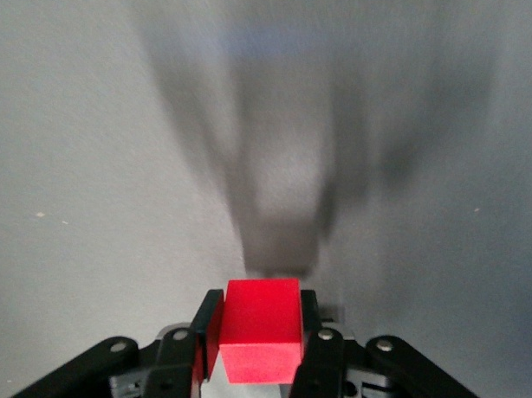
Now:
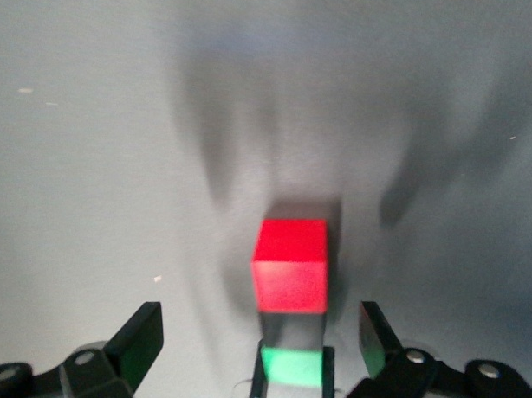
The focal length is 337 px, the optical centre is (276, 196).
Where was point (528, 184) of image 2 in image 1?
[495, 246]
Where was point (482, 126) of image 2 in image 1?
[447, 206]
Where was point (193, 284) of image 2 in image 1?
hidden
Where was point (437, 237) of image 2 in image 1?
[423, 295]
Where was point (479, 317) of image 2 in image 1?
[473, 356]
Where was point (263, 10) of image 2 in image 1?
[244, 137]
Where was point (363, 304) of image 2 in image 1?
on the gripper
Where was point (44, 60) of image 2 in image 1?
[55, 191]
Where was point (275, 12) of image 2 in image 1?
[255, 137]
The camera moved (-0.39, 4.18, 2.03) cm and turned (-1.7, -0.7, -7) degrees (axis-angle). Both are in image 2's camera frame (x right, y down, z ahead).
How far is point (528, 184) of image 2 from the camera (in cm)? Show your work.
In image 1: (495, 246)
Lens distortion: small
With the camera's turn undone = (495, 246) rotated by (1.7, 0.7, 7) degrees = (493, 263)
Disparity in y = 263 − 184 = 79 px
Pixels from centre = 263 − 196 = 67 px
Depth = (focal length × move down − pixels from centre × move ahead) / disparity = (337 × 4.18 − 67 × 2.03) / 79 = (1408.66 − 136.01) / 79 = 1272.65 / 79 = 16.1 cm
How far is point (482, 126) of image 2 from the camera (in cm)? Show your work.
In image 1: (447, 206)
Lens distortion: small
With the camera's turn undone = (447, 206) rotated by (1.7, 0.7, 7) degrees = (450, 217)
Disparity in y = 217 − 126 = 91 px
Pixels from centre = 217 − 196 = 21 px
Depth = (focal length × move down − pixels from centre × move ahead) / disparity = (337 × 4.18 − 21 × 2.03) / 91 = (1408.66 − 42.63) / 91 = 1366.03 / 91 = 15.0 cm
